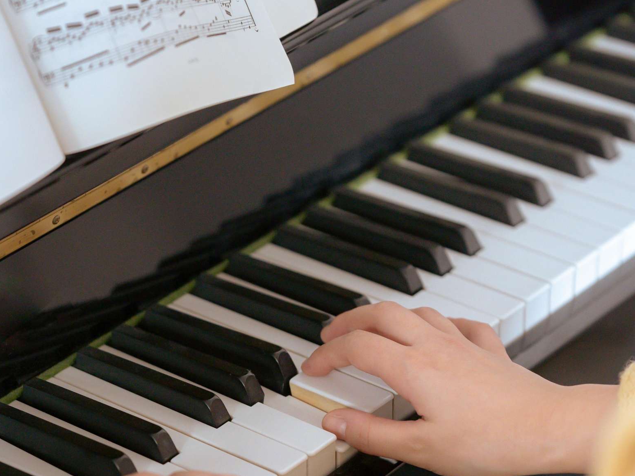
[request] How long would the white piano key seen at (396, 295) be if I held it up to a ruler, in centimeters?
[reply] 15.8 centimeters
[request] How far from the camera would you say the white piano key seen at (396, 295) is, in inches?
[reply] 42.0 inches
